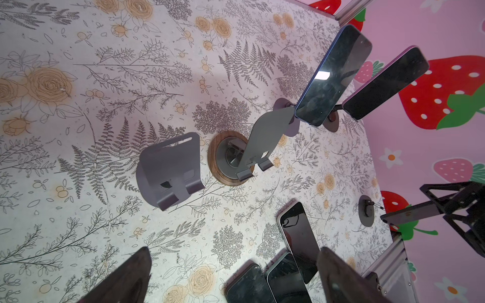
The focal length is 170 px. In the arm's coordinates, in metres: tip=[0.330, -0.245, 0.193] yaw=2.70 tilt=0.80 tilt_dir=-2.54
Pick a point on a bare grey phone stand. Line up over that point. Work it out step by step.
Bare grey phone stand: pixel (169, 180)
Where the gripper would land: (176, 220)
Offset right in the image ≈ -0.024 m
Offset up in the image ≈ 0.048 m
Image right, in the arm's axes = (cos(yaw), sin(yaw)) = (cos(2.70), sin(2.70)) = (-0.904, 0.427)
Image up, in the arm's axes = (-sin(yaw), cos(yaw)) = (-0.427, -0.904)
Move = offset right * image right + offset up * image up = -0.024 * (-0.904, 0.427) + 0.048 * (-0.427, -0.904) = (0.001, -0.054) m
Target = tip + move = (0.330, -0.245) + (0.001, -0.054) = (0.331, -0.299) m
Length of the move = sqrt(0.001^2 + (-0.054)^2) = 0.054 m
Lined up to begin with (within 0.02 m)? 0.054 >= 0.02, so no
